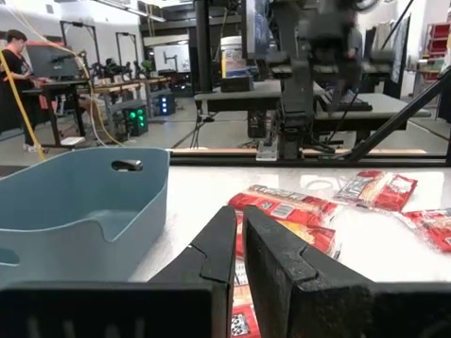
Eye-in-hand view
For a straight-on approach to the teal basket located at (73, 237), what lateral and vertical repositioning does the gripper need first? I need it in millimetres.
135 millimeters left and 92 millimeters down
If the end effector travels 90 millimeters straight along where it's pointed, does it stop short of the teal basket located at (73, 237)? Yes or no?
yes
